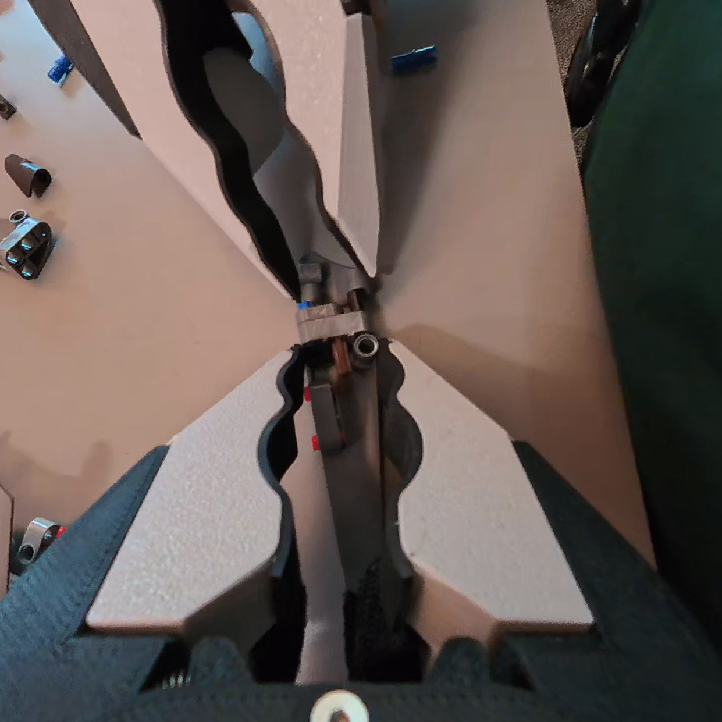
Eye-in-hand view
What is the distance between the camera and the spot at x=163, y=661?
=> Looks like 0.056 m.
What is the distance between the camera and the spot at x=25, y=21?
=> Looks like 0.250 m.
What is the distance between the camera and the spot at x=411, y=6?
=> Looks like 0.193 m.
What is the distance between the camera and the spot at x=368, y=590?
=> Looks like 0.131 m.
What is the distance between the camera and the spot at x=129, y=576?
=> Looks like 0.065 m.
What is the distance between the camera and the spot at x=31, y=512?
=> Looks like 0.167 m.
